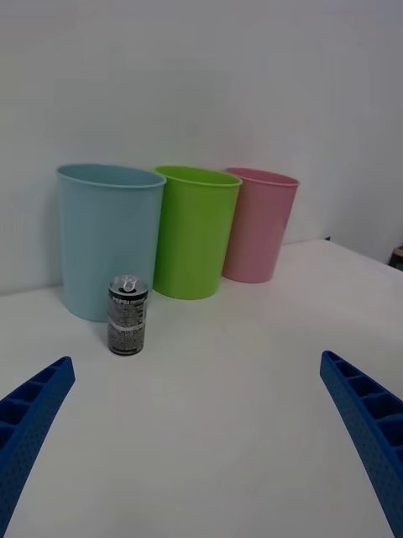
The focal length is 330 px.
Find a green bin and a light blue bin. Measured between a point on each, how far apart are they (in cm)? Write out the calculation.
Green bin: pixel (196, 215), depth ≈ 56.0 cm
Light blue bin: pixel (104, 223), depth ≈ 46.0 cm
Offset in the image plane ≈ 13.1 cm
Depth offset = 56.0 - 46.0 = 10.0 cm
Distance = √(offset in the image plane² + depth offset²) = √(13.1² + 10.0²) = 16.5 cm
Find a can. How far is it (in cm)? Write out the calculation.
Pixel: (128, 299)
Edges: (125, 355), (129, 275)
Apparent span = √((129 - 125)² + (355 - 275)²) = 80 px
Real span ≈ 11.2 cm
Depth = focal length · real span / apparent span = 330 · 11.2 / 80 = 46.2 cm
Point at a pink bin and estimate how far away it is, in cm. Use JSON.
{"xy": [264, 208], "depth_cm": 65.7}
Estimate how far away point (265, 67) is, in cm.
68.6
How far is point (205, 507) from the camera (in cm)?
28.9
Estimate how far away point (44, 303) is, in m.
0.558
